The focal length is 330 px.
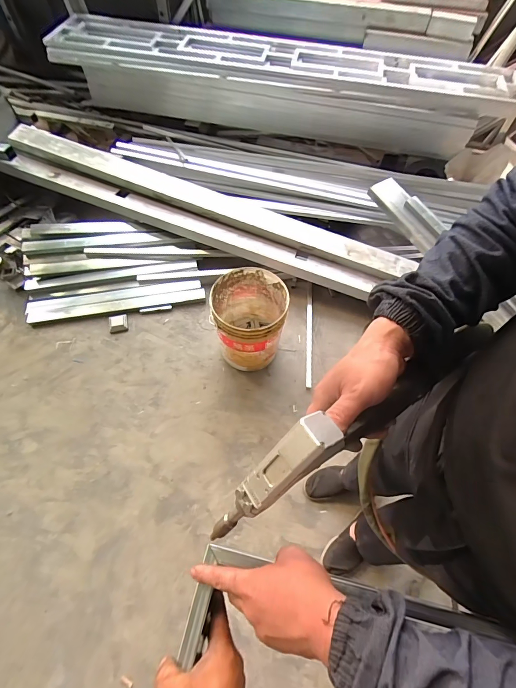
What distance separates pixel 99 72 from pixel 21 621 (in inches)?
113.22

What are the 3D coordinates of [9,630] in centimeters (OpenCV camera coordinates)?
(-76.0, 87.8, 102.2)

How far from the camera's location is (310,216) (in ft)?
6.019

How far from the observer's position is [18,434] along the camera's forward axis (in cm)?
134.6

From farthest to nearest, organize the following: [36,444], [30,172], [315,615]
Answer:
[30,172], [36,444], [315,615]

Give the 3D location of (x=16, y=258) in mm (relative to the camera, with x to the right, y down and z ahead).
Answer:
(-1251, -441, 1732)

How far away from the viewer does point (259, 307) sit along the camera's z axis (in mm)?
1493

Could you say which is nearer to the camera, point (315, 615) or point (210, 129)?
point (315, 615)

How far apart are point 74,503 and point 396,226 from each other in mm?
1946

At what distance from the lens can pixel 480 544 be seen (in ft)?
0.972

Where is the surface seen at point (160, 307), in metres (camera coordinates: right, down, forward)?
(-0.480, -0.180, 1.637)

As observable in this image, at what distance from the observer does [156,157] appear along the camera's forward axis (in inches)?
78.81

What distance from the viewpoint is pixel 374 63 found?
1.849 meters

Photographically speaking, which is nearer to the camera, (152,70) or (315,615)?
(315,615)

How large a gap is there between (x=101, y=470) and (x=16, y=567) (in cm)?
37.0

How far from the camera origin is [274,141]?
2119 mm

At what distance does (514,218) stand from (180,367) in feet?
4.284

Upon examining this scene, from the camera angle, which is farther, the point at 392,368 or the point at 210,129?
the point at 210,129

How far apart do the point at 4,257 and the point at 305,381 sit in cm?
168.8

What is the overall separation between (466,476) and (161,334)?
55.87 inches

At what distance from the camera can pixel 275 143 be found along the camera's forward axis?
2113 mm

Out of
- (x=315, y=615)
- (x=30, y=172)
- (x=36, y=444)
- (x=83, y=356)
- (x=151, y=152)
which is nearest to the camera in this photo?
(x=315, y=615)

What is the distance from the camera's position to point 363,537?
1.038 metres
